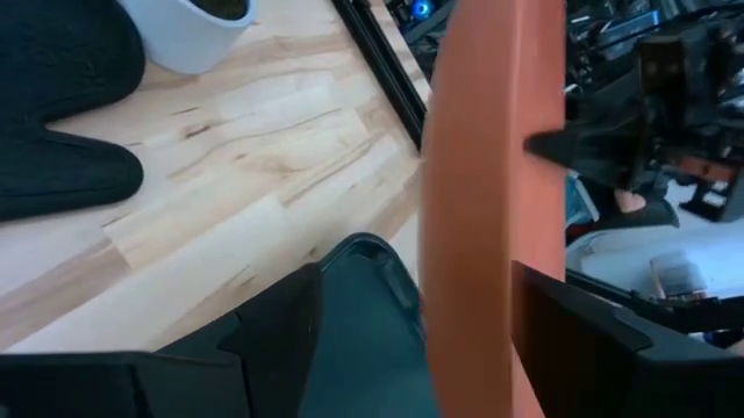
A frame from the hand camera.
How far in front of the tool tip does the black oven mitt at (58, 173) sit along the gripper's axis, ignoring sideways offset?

13 centimeters

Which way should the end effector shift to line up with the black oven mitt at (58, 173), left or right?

Left

